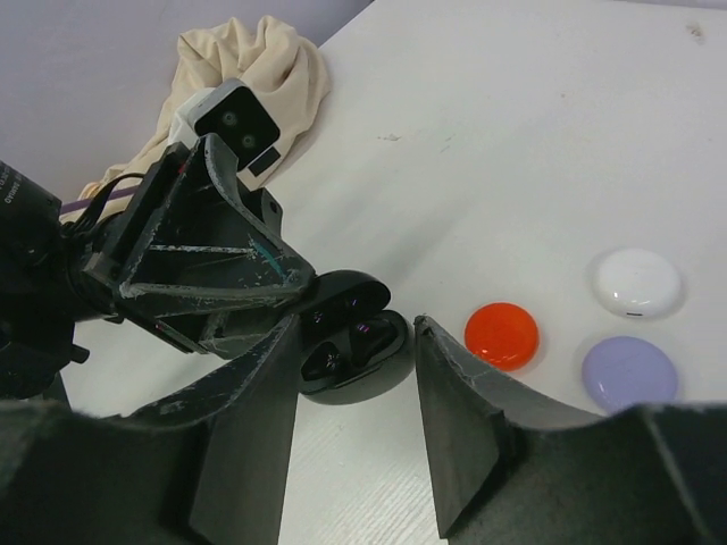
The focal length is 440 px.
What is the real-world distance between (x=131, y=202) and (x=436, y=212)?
0.260 m

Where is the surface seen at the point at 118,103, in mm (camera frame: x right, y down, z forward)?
(-330, -229, 592)

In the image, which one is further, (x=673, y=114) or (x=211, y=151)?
(x=673, y=114)

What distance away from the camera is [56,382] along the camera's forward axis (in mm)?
458

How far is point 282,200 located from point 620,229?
0.330m

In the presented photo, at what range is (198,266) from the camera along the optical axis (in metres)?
0.190

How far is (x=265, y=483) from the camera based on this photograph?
0.297ft

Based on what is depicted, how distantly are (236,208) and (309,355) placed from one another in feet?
0.249

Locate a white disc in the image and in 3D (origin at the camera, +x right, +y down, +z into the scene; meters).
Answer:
(636, 282), at (0.174, 0.005, 0.280)

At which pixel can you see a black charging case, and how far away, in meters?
(352,352), 0.158 meters

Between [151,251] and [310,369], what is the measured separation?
8.8cm

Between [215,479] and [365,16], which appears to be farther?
[365,16]

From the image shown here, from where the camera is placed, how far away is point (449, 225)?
38.7 centimetres

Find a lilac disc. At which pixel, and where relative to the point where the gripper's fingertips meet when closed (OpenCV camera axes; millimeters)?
(628, 371), offset (155, 40, 104)

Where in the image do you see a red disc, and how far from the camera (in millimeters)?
(502, 335), 294 millimeters

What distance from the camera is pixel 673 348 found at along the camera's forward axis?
0.270 metres

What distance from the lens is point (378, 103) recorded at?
1.726 feet

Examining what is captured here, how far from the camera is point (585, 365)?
26.8 cm

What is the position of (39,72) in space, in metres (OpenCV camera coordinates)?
(-0.387, -0.241, 0.524)

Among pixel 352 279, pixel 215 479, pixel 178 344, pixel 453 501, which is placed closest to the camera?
pixel 215 479

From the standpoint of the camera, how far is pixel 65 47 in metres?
0.528
